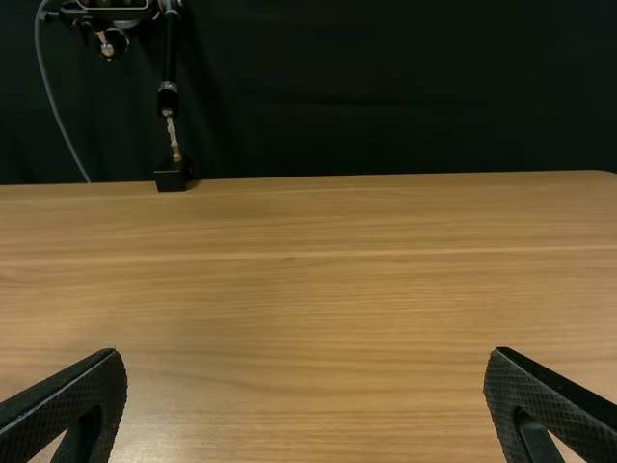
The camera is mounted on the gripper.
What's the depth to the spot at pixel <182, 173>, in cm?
59.0 centimeters
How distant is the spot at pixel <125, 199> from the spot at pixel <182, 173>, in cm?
9.4 centimeters
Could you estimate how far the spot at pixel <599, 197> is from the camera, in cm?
52.0 centimeters
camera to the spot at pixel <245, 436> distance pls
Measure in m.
0.240 meters
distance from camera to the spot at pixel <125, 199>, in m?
0.571 meters
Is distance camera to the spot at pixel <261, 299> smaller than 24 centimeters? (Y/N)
N
